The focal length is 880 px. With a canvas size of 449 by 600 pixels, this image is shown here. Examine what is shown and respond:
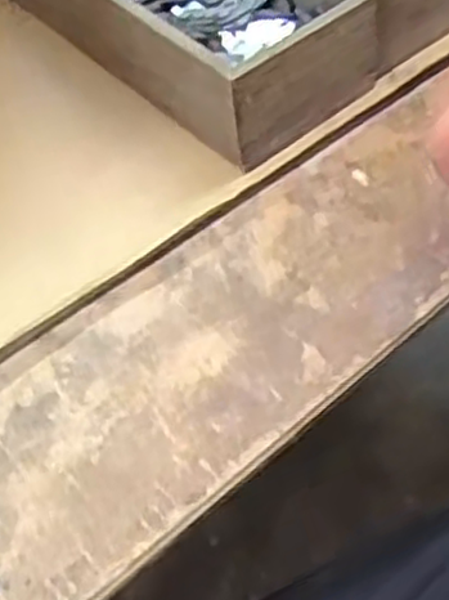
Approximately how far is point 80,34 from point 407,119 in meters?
0.21

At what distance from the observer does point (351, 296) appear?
0.42m

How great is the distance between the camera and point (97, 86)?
1.739ft

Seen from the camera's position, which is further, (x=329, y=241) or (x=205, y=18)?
(x=205, y=18)

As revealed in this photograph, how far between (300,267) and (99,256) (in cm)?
10.0

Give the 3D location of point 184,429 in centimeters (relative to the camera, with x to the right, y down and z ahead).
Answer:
(-1.7, 5.5, 38.6)

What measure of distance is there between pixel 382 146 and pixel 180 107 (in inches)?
4.59

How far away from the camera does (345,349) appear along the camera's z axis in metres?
0.40

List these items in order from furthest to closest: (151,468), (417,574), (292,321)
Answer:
(417,574)
(292,321)
(151,468)

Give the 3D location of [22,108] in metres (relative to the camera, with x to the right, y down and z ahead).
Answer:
(-0.120, -0.114, 0.525)

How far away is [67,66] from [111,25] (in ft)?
0.17

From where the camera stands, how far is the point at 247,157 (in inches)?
18.03

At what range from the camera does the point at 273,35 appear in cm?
48.3

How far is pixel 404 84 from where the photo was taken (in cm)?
50.5

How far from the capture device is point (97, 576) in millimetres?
351

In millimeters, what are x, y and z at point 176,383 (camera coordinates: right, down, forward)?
(-21, 37, 401)

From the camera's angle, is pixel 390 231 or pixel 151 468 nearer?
pixel 151 468

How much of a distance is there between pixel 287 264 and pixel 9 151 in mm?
180

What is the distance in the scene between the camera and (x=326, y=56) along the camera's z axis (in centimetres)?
45.3

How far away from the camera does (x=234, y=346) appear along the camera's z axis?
1.351 feet

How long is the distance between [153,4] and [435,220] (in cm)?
22.8

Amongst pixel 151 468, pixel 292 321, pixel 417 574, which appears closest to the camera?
pixel 151 468
